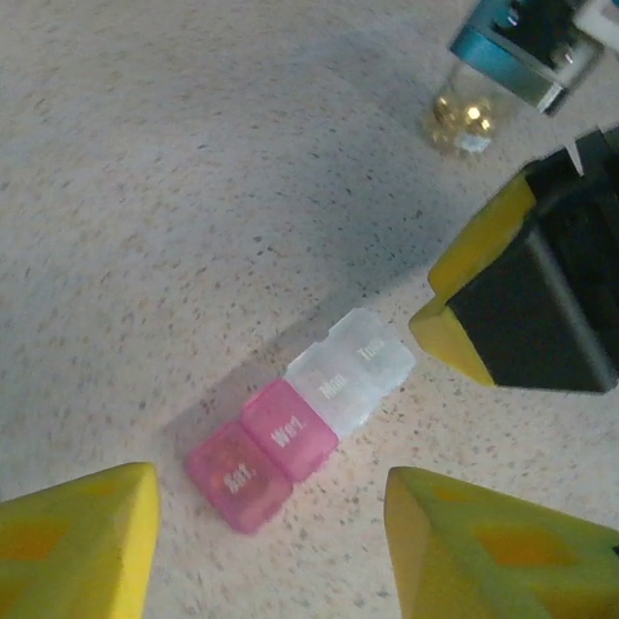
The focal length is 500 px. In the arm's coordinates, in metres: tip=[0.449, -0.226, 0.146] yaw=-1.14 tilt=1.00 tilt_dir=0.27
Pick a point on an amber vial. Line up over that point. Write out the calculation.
Amber vial: at (466, 119)
Going straight down, the gripper lands at: (198, 543)
Gap right in the picture ≈ 0.149 m
Gap up in the picture ≈ 0.247 m
Picture right, in the arm's axes = (cos(yaw), sin(yaw)) = (cos(-1.14), sin(-1.14)) = (0.418, -0.909)
Picture up, in the arm's axes = (-sin(yaw), cos(yaw)) = (0.909, 0.418)
Move = gap right × picture right + gap up × picture up = 0.149 × (0.418, -0.909) + 0.247 × (0.909, 0.418) = (0.287, -0.032) m
Goal = tip + move = (0.449, -0.226) + (0.287, -0.032) = (0.736, -0.258) m
Length of the move = √(0.287² + (-0.032)²) = 0.289 m
Lined up before moving (within 0.02 m)? 0.289 ≥ 0.02, so no
